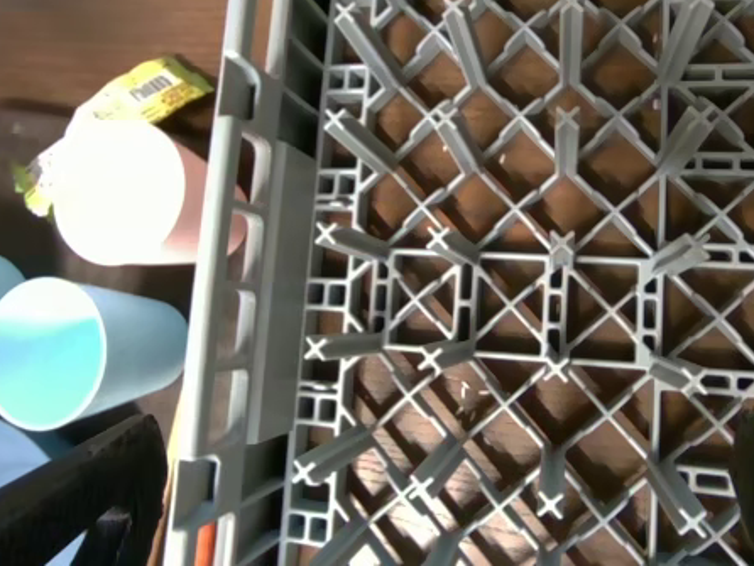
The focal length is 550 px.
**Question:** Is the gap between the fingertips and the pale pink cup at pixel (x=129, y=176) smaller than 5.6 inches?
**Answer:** no

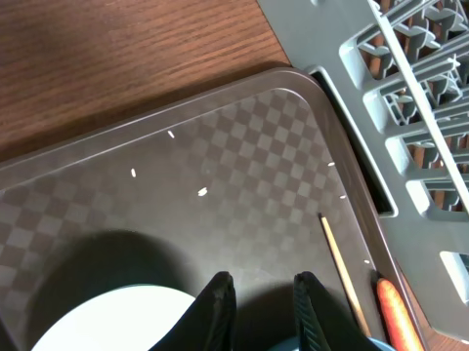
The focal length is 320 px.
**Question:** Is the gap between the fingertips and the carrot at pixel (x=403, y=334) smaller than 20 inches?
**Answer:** yes

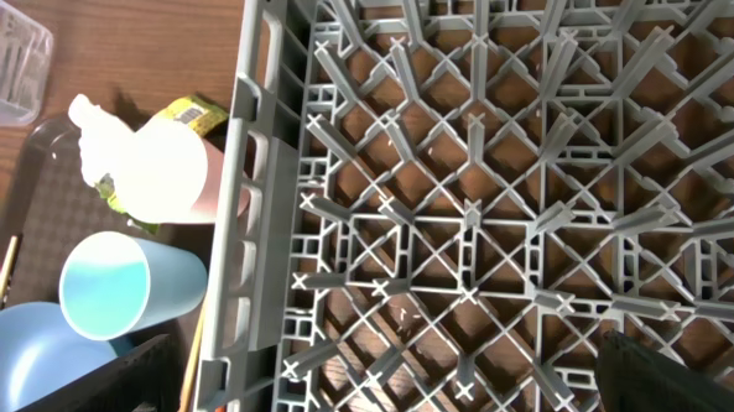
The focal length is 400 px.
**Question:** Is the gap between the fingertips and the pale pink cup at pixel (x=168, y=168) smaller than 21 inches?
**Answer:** yes

